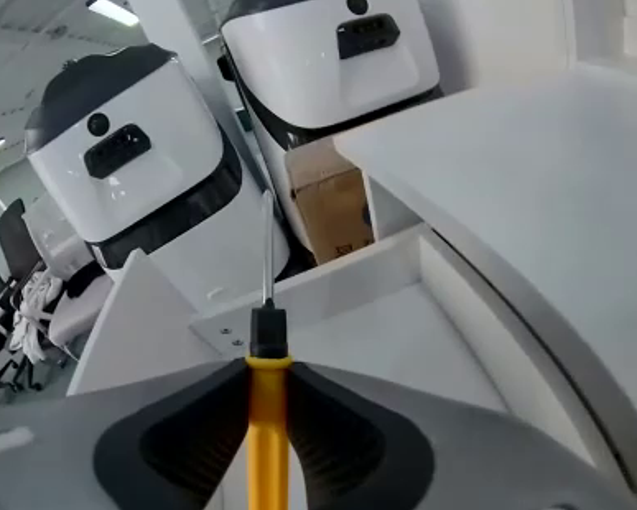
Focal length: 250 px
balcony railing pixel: balcony railing not found
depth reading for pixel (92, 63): 31.5 centimetres
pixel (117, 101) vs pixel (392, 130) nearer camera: pixel (392, 130)
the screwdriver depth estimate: 9.8 centimetres
